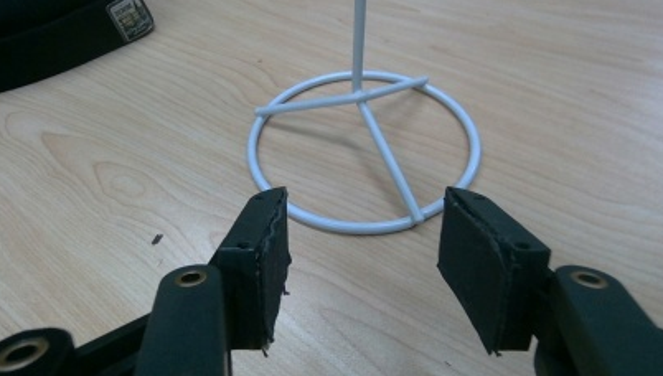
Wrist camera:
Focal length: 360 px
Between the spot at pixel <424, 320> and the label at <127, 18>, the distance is 0.322 m.
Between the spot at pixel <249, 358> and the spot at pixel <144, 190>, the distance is 0.115 m.
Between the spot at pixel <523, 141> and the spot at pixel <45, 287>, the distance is 0.261 m.
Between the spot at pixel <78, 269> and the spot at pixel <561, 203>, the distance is 0.240 m.
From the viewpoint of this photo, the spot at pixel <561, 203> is 0.180 m away.
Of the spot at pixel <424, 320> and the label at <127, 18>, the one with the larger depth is the label at <127, 18>.
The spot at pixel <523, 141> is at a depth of 0.210 m.
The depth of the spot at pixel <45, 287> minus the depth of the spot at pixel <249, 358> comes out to 0.025 m.
